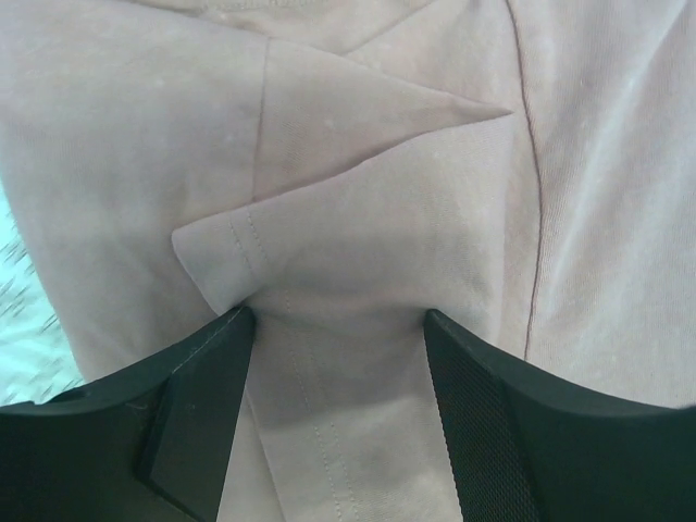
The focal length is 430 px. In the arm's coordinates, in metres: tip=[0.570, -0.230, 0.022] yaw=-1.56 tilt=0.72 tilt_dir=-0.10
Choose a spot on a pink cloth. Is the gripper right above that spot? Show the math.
Pink cloth: at (344, 168)
Going straight down, the gripper lands at: (335, 316)
Offset right in the image ≈ 0.003 m
Offset up in the image ≈ 0.051 m
Image right, in the arm's axes = (cos(yaw), sin(yaw)) = (cos(-1.56), sin(-1.56)) = (0.011, -1.000)
Image up, in the arm's axes = (-sin(yaw), cos(yaw)) = (1.000, 0.011)
Move = offset right × image right + offset up × image up = 0.003 × (0.011, -1.000) + 0.051 × (1.000, 0.011) = (0.051, -0.002) m
New position = tip + move = (0.570, -0.230) + (0.051, -0.002) = (0.621, -0.232) m
Distance to move = √(0.051² + (-0.002)²) = 0.051 m
Lined up (within 0.02 m)? 0.051 ≥ 0.02, so no
